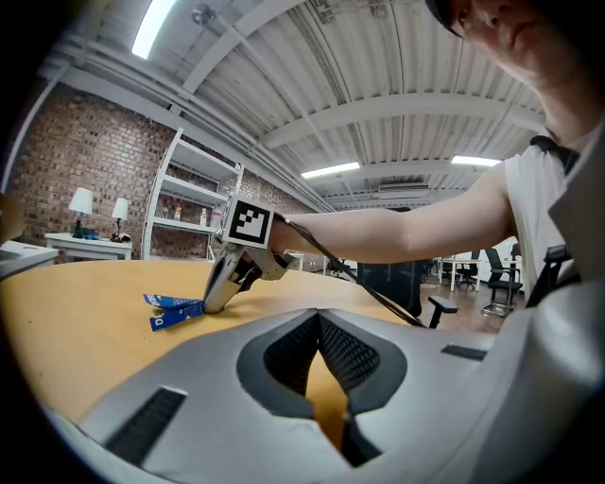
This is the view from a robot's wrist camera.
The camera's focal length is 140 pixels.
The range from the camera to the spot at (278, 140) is 2.04 m.
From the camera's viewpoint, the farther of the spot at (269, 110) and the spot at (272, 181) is the spot at (272, 181).
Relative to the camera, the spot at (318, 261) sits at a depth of 4.78 m.
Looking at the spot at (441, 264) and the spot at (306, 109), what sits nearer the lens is the spot at (306, 109).
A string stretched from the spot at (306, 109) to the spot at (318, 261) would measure 4.12 m.
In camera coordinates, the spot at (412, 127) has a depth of 1.67 m.
